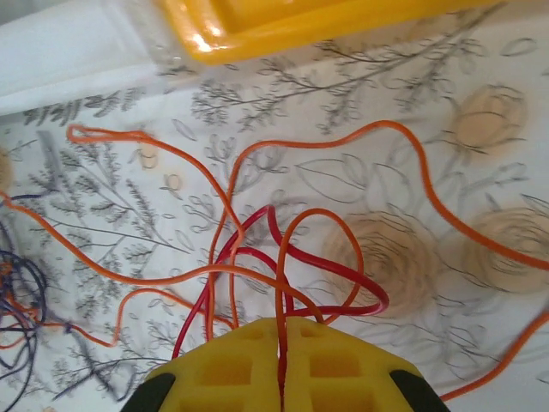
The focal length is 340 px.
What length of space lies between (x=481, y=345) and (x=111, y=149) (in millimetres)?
169

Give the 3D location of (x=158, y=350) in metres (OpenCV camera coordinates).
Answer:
(-0.059, 0.072, 0.165)

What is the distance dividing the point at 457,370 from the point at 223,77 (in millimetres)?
133

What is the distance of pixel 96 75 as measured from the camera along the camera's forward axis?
110mm

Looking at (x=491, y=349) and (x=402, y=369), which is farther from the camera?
(x=491, y=349)

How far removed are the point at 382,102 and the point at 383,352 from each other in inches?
2.95

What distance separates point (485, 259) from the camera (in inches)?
4.01

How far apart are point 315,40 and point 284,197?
0.06 m

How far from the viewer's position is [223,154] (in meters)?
0.13

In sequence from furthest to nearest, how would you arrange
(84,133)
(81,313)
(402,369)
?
(81,313)
(84,133)
(402,369)

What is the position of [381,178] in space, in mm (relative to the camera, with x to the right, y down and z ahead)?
(34, -9, 111)

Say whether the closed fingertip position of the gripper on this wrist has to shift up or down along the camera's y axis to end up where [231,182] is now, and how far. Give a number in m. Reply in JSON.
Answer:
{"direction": "up", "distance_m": 0.045}

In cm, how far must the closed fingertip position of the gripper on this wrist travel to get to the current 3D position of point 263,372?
3.0

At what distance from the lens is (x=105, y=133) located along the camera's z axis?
0.16 metres

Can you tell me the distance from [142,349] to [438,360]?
13.8cm

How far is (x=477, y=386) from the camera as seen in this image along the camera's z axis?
0.355 ft

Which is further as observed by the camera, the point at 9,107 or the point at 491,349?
the point at 9,107

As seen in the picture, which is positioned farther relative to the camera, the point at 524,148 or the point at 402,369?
the point at 524,148

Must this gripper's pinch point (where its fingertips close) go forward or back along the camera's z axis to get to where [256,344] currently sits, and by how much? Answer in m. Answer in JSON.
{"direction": "back", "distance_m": 0.019}

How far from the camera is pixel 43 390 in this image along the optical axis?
21.3 centimetres

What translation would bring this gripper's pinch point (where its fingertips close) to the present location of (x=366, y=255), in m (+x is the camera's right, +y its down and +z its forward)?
(0.030, -0.018, 0.023)

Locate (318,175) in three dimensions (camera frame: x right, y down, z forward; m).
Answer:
(0.015, -0.011, 0.119)

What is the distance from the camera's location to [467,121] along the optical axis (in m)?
0.10

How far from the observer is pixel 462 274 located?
0.344 feet

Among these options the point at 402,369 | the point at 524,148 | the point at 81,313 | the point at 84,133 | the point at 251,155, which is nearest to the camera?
the point at 402,369

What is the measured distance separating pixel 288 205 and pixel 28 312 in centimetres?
18.9

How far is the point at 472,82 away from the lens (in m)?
0.10
